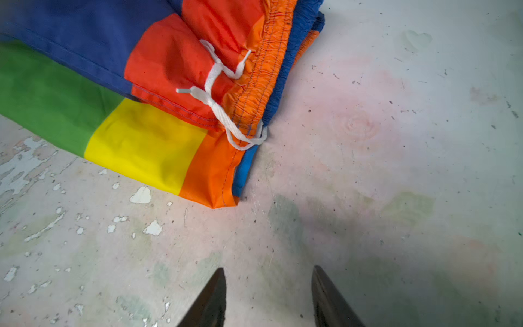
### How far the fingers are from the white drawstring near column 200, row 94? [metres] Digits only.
0.138

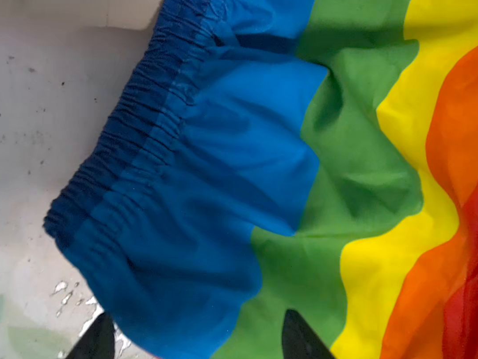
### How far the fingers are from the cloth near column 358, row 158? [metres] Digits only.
0.123

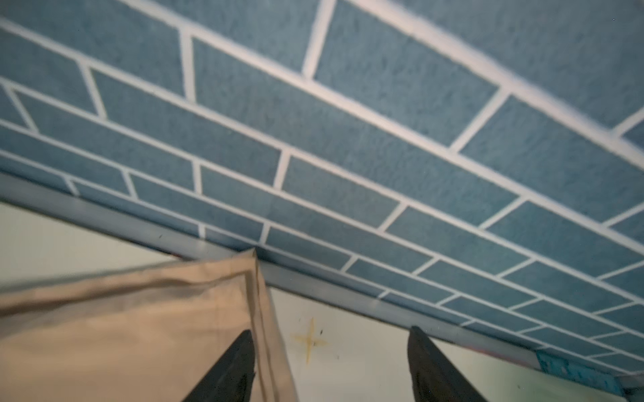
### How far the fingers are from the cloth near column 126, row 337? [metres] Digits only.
0.164

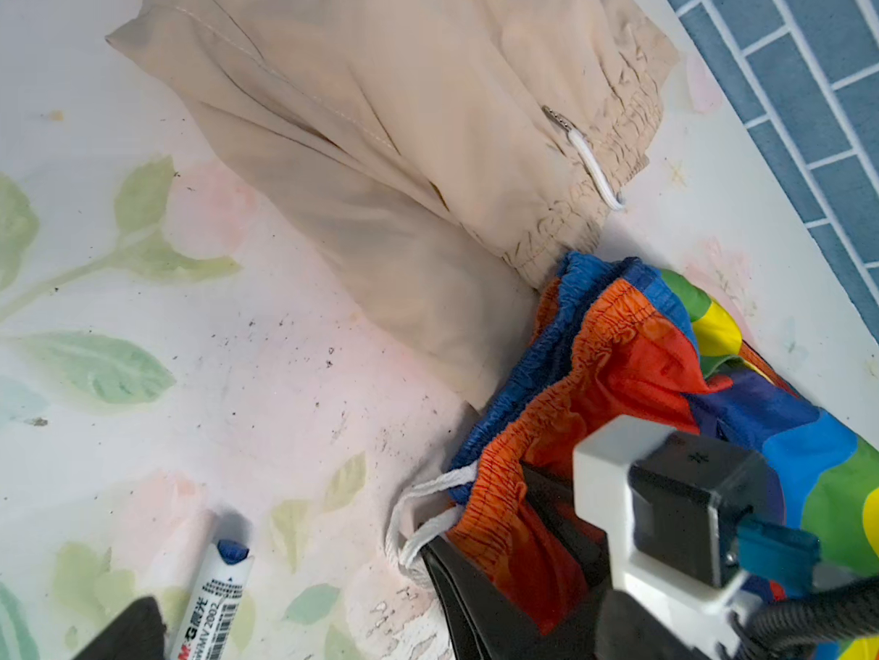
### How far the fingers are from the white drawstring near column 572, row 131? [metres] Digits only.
0.271

